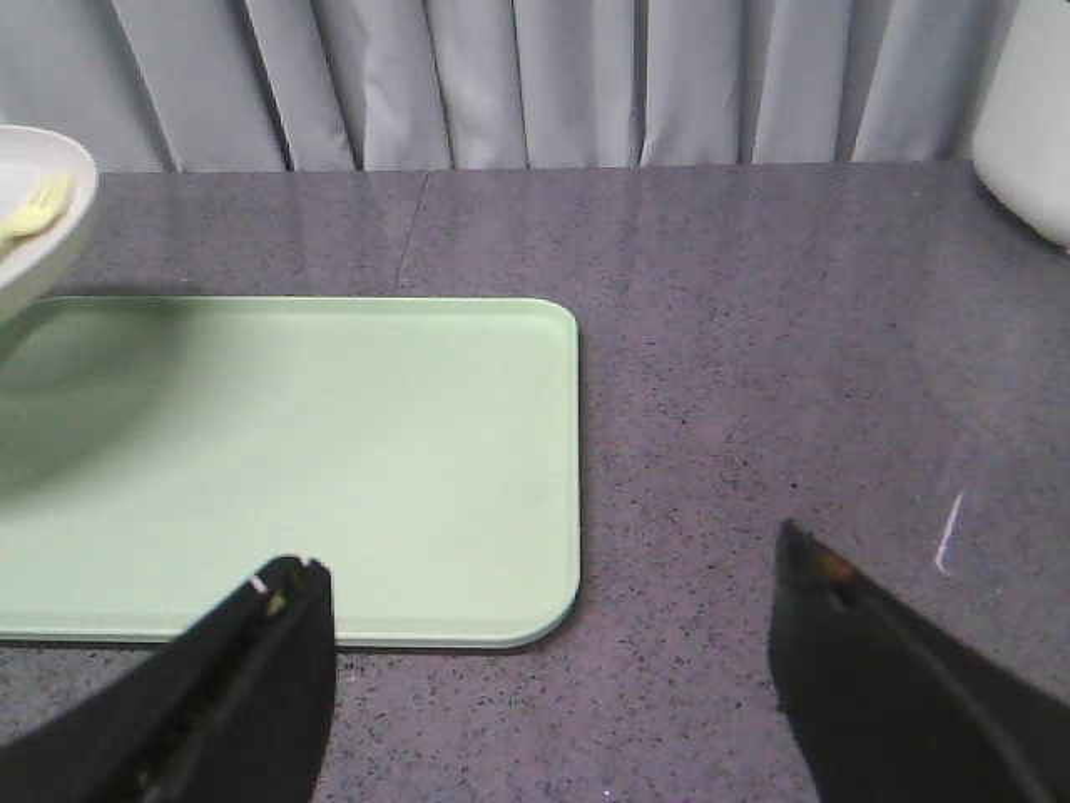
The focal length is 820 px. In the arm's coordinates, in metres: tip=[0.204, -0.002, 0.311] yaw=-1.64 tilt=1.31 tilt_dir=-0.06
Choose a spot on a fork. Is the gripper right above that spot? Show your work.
Fork: pixel (45, 201)
Where the gripper would land: below the image
Offset right in the image ≈ -0.271 m
Offset up in the image ≈ 0.347 m
Image right, in the arm's axes = (cos(yaw), sin(yaw)) = (cos(-1.64), sin(-1.64)) = (-0.069, -0.998)
Image up, in the arm's axes = (-sin(yaw), cos(yaw)) = (0.998, -0.069)
Move = offset right × image right + offset up × image up = -0.271 × (-0.069, -0.998) + 0.347 × (0.998, -0.069) = (0.365, 0.247) m
Target = tip + move = (0.204, -0.002) + (0.365, 0.247) = (0.569, 0.245) m
Length of the move = √(0.365² + 0.247²) = 0.441 m
Lined up (within 0.02 m)? 0.441 ≥ 0.02, so no
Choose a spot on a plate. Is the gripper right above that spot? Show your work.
Plate: pixel (39, 260)
Where the gripper would land: below the image
Offset right in the image ≈ -0.243 m
Offset up in the image ≈ 0.280 m
Image right, in the arm's axes = (cos(yaw), sin(yaw)) = (cos(-1.64), sin(-1.64)) = (-0.069, -0.998)
Image up, in the arm's axes = (-sin(yaw), cos(yaw)) = (0.998, -0.069)
Move = offset right × image right + offset up × image up = -0.243 × (-0.069, -0.998) + 0.280 × (0.998, -0.069) = (0.296, 0.223) m
Target = tip + move = (0.204, -0.002) + (0.296, 0.223) = (0.500, 0.221) m
Length of the move = √(0.296² + 0.223²) = 0.371 m
Lined up (within 0.02 m)? 0.371 ≥ 0.02, so no
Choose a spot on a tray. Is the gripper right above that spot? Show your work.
Tray: pixel (191, 439)
Where the gripper would land: below the image
Offset right in the image ≈ -0.200 m
Offset up in the image ≈ 0.274 m
Image right, in the arm's axes = (cos(yaw), sin(yaw)) = (cos(-1.64), sin(-1.64)) = (-0.069, -0.998)
Image up, in the arm's axes = (-sin(yaw), cos(yaw)) = (0.998, -0.069)
Move = offset right × image right + offset up × image up = -0.200 × (-0.069, -0.998) + 0.274 × (0.998, -0.069) = (0.287, 0.181) m
Target = tip + move = (0.204, -0.002) + (0.287, 0.181) = (0.491, 0.179) m
Length of the move = √(0.287² + 0.181²) = 0.339 m
Lined up (within 0.02 m)? 0.339 ≥ 0.02, so no
